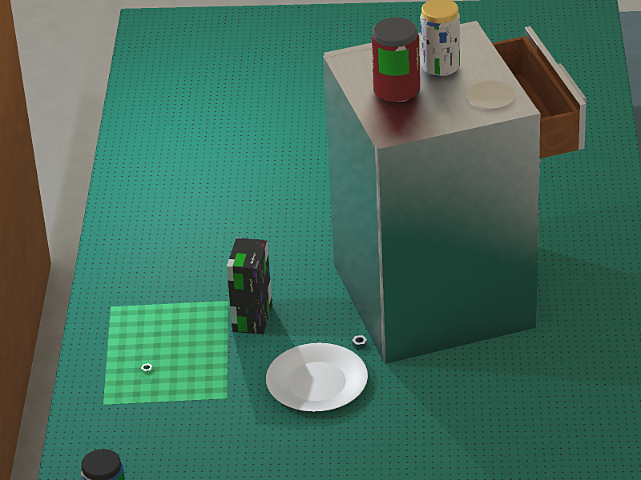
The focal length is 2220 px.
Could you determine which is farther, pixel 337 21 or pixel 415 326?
pixel 337 21

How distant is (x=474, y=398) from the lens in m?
4.22

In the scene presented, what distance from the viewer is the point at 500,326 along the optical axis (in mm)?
4342

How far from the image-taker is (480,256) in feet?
13.84

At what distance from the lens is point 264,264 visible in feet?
14.25

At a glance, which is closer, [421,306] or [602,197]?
[421,306]

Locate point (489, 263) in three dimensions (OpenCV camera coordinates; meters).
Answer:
(0.323, 0.045, 4.235)

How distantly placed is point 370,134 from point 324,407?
544 mm

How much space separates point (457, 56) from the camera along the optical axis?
163.28 inches

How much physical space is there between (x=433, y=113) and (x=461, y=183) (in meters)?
0.14

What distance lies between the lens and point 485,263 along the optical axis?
13.883 feet

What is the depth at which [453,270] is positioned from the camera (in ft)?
13.84

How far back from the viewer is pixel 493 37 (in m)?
5.19

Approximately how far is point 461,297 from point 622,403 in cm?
36.6

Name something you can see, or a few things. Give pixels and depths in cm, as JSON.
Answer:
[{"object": "nut", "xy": [359, 342], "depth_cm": 434.1}, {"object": "jar", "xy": [440, 38], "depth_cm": 410.0}]

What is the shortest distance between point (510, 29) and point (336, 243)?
97.3cm

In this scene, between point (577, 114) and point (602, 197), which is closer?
point (577, 114)

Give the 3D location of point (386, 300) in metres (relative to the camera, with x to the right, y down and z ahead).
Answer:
(0.125, 0.115, 4.212)
